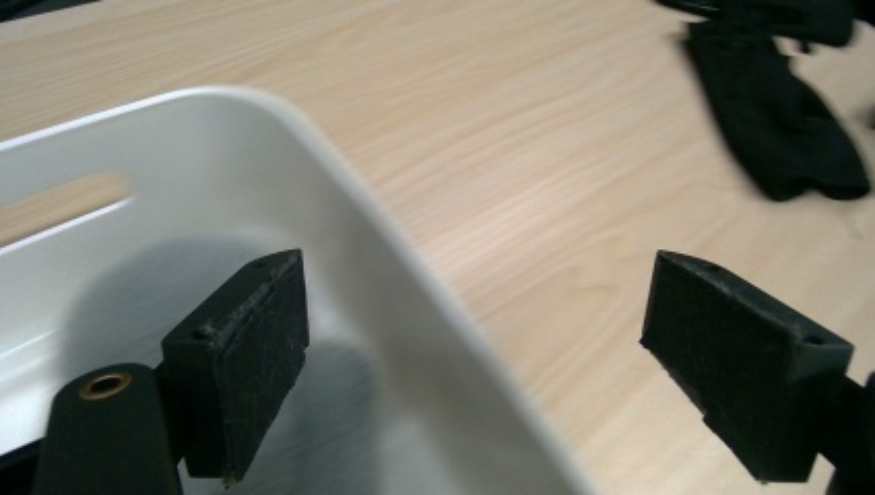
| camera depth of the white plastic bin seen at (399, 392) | 0.214 metres |
